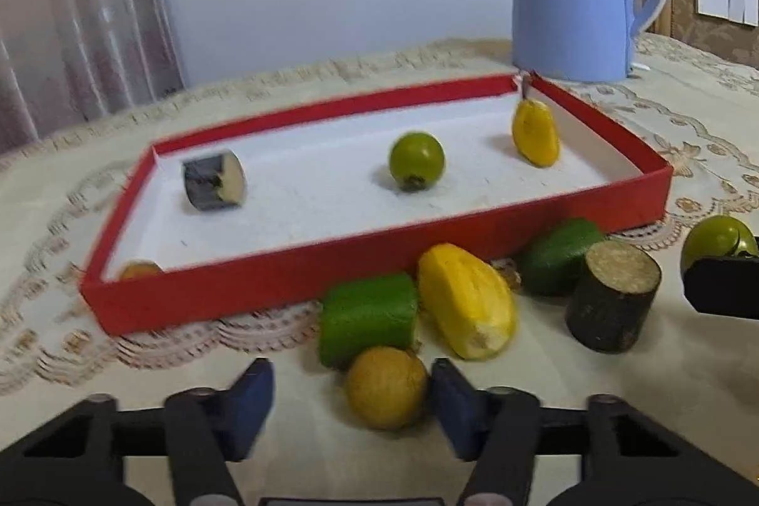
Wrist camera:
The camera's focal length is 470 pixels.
1. Which horizontal direction in the frame leads the dark cylinder to the green round fruit located at [417, 161]?
Left.
2. Toward the red tray located at [256, 282], how far does the green round fruit located at [417, 161] need to go in each camera direction: left/right, up/down, forward/back?
8.0 cm to the left / 6.7 cm down / 6.9 cm back.
3. Compared to the small yellow round fruit located at [387, 388], does the red tray located at [256, 282] lie to the left or the right in this wrist-camera image?
Left.
4. Does sliding the dark cylinder across to the green round fruit located at [417, 161] bring it closer to the camera or take it farther from the camera?
Farther.
5. Along the camera's depth axis, is the green round fruit located at [417, 161] farther or closer than the small yellow round fruit located at [387, 388]?
Farther.
6. In the robot's view, is the green round fruit located at [417, 161] narrower than 8 cm? Answer yes or no.
Yes.
